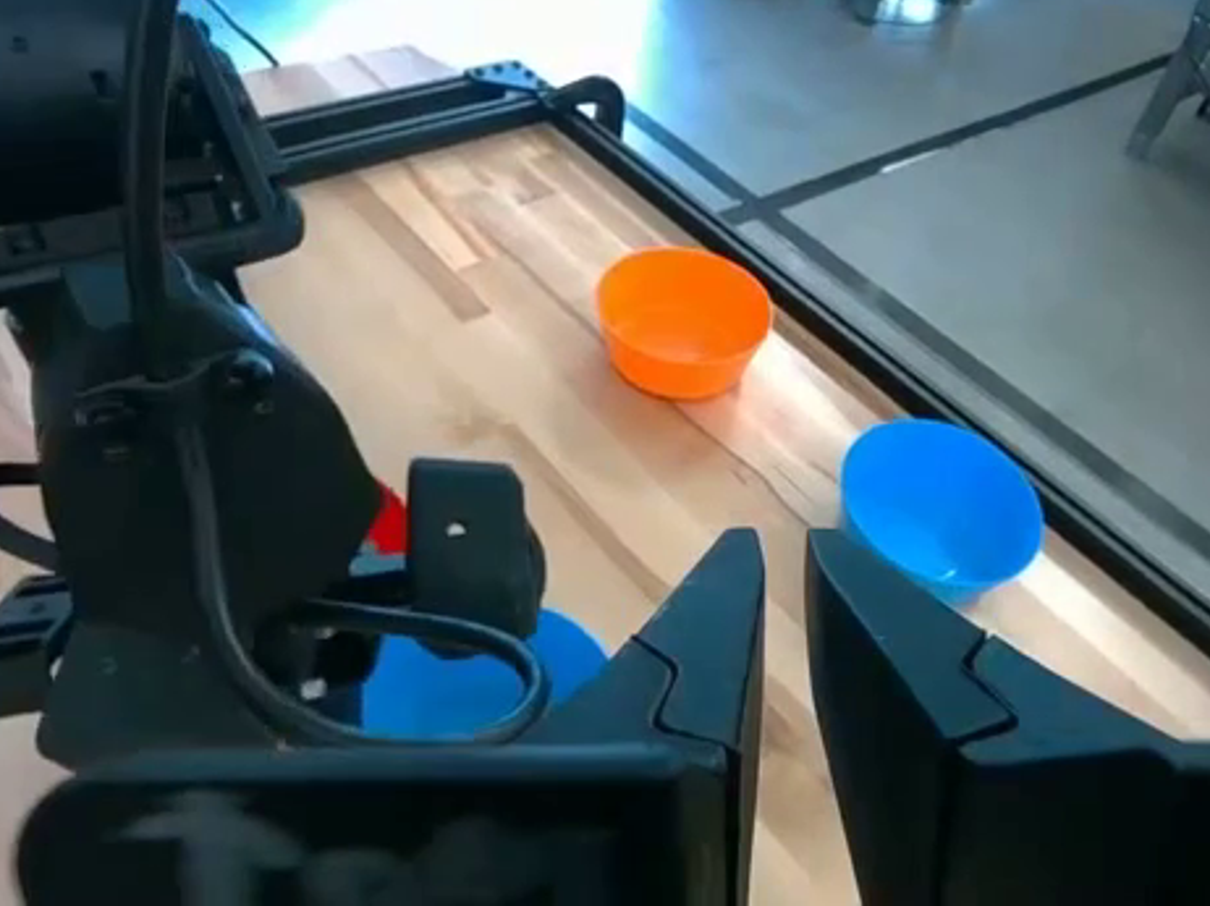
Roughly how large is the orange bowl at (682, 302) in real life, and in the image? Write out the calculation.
Actual size ~ 11.6 cm
Opposite edges: (601, 324), (771, 324)
Size in pixels = 771 - 601 = 170 px
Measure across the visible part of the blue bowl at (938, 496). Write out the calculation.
Actual size ~ 11.9 cm
Opposite edges: (854, 442), (1028, 563)
Size in pixels = sqrt((1028 - 854)**2 + (563 - 442)**2) = 212 px
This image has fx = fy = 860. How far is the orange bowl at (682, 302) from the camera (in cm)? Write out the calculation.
Distance from the camera = focal length * actual size / size in pixels = 860 * 11.6 / 170 = 58.7 cm
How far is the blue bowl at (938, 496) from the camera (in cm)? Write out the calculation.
Distance from the camera = focal length * actual size / size in pixels = 860 * 11.9 / 212 = 48.3 cm
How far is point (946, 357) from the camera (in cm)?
201.9
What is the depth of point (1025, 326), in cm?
216.2
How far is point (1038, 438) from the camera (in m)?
1.89
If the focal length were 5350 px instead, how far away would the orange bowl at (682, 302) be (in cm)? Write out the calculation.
Distance from the camera = focal length * actual size / size in pixels = 5350 * 11.6 / 170 = 365.1 cm
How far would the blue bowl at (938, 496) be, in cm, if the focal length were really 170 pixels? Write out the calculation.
Distance from the camera = focal length * actual size / size in pixels = 170 * 11.9 / 212 = 9.5 cm
